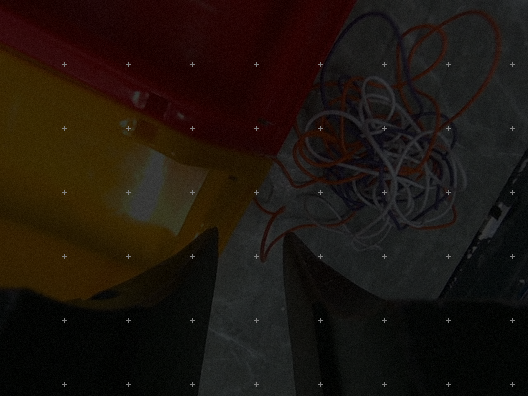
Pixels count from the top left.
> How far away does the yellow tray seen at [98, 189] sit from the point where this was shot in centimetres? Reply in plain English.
Close to 19.4 centimetres.
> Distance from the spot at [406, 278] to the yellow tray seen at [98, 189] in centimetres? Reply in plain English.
The distance is about 22.3 centimetres.
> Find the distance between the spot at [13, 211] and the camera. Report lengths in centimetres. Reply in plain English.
I'd estimate 19.3 centimetres.
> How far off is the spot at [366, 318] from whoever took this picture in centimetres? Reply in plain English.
It's about 4.0 centimetres away.
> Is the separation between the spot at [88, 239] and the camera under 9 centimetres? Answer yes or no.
no
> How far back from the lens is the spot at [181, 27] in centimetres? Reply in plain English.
Approximately 17.0 centimetres.
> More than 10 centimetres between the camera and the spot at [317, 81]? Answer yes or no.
yes
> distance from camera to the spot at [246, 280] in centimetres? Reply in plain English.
Close to 22.9 centimetres.
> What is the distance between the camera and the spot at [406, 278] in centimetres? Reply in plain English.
It's roughly 24.3 centimetres from the lens.
